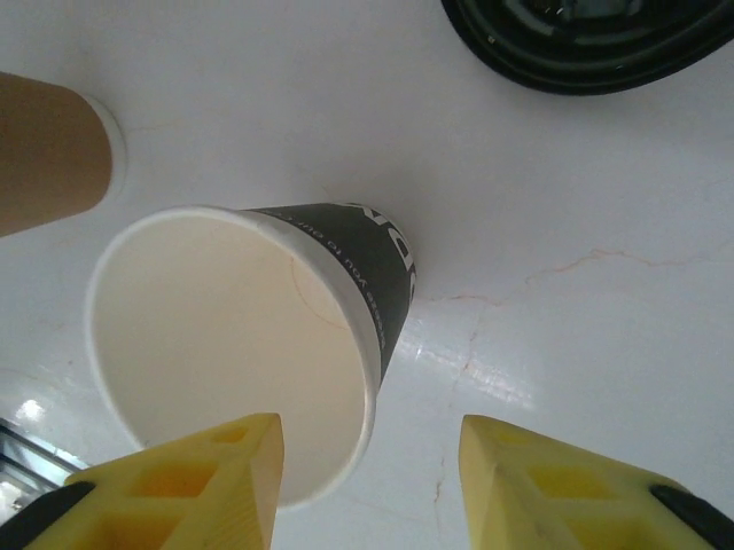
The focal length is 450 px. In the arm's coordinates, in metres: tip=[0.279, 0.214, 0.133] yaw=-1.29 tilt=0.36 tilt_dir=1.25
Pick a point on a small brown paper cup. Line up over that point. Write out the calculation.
Small brown paper cup: at (46, 149)
Where the gripper would land: (386, 405)
Gap right in the picture ≈ -0.169 m
Gap up in the picture ≈ 0.058 m
Picture right, in the arm's axes = (cos(yaw), sin(yaw)) = (cos(-1.29), sin(-1.29)) = (0.277, -0.961)
Picture up, in the arm's axes = (-sin(yaw), cos(yaw)) = (0.961, 0.277)
Move = gap right × picture right + gap up × picture up = -0.169 × (0.277, -0.961) + 0.058 × (0.961, 0.277) = (0.009, 0.178) m
Target = tip + move = (0.279, 0.214) + (0.009, 0.178) = (0.288, 0.392) m
Distance to move = √(0.009² + 0.178²) = 0.178 m
Lined up already (within 0.02 m)? 0.178 ≥ 0.02, so no
